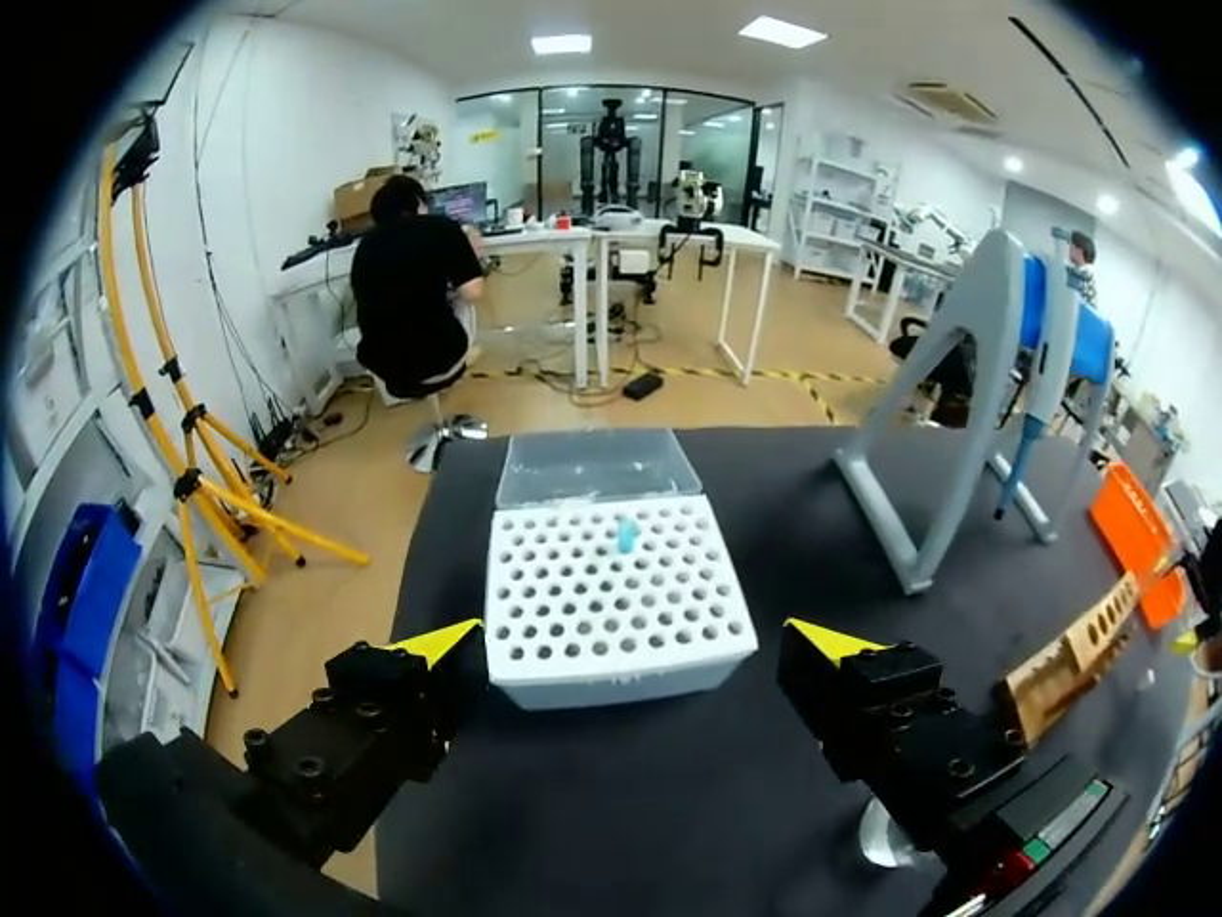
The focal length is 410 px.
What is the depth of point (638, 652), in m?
0.174
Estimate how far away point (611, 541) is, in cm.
21.9
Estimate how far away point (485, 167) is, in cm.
389.9
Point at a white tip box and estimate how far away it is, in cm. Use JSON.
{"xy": [613, 593], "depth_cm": 19.6}
